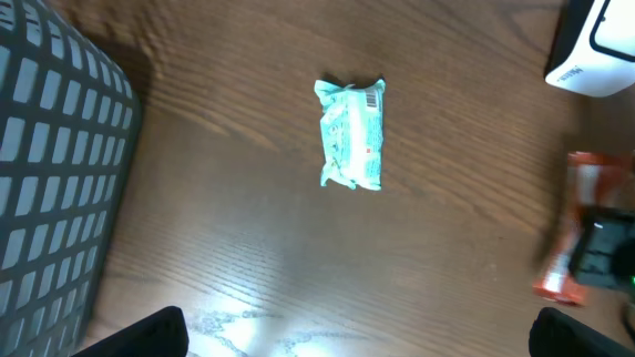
Operator: On which side, left or right, of the fingers is the white barcode scanner?
Robot: right
Operator: How far is the fingertip position from the teal snack packet?
Robot: 12.5 inches
Operator: The white barcode scanner is how far from the camera?
Robot: 14.7 inches
Operator: Figure out if the end effector must move up or down in its own image frame to point at the white barcode scanner.
Robot: up
